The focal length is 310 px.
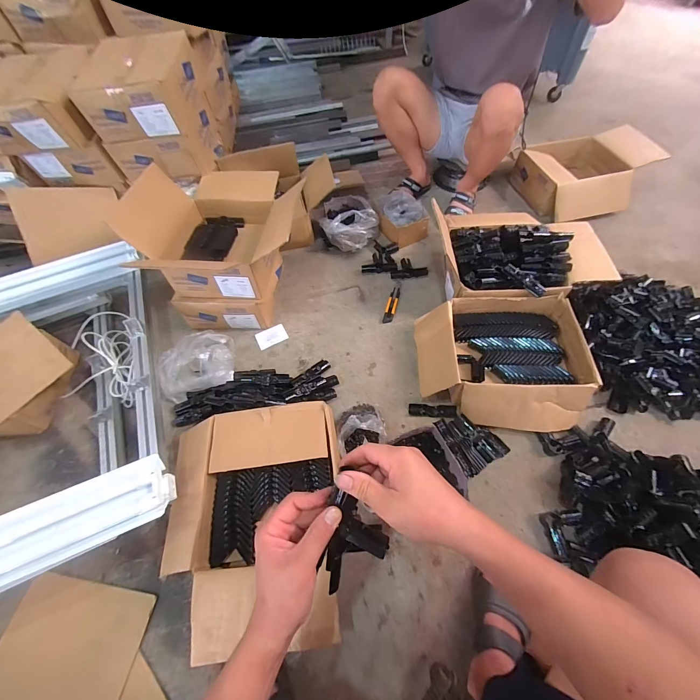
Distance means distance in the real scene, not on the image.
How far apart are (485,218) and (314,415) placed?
0.902m

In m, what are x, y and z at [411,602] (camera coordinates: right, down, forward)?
(0.130, 0.533, 0.661)

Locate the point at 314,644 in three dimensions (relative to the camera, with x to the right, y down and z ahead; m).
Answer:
(-0.062, 0.510, 0.542)

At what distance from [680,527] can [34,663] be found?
4.508 ft

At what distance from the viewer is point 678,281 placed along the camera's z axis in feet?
3.356

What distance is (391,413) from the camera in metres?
0.861

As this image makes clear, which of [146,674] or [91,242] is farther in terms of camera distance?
[91,242]

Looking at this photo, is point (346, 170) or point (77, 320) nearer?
point (77, 320)

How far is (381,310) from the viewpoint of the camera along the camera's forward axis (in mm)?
1044

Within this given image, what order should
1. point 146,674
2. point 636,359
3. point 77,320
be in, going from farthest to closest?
1. point 77,320
2. point 636,359
3. point 146,674

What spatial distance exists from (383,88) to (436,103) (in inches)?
9.50

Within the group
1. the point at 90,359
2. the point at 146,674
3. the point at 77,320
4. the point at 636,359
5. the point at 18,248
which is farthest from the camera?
the point at 18,248

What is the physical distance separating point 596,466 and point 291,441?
2.308 ft

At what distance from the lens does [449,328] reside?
2.765 ft

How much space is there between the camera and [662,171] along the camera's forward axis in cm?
133.0

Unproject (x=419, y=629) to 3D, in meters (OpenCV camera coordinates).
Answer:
(0.141, 0.571, 0.640)

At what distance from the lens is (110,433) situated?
0.846 metres

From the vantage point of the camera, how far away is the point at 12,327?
91.2cm

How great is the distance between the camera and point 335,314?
1055 mm

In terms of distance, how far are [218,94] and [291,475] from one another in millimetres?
1565

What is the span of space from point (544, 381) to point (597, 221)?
91.6 cm

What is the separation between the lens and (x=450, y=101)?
1207 millimetres

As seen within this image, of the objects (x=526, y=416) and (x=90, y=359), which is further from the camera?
(x=90, y=359)
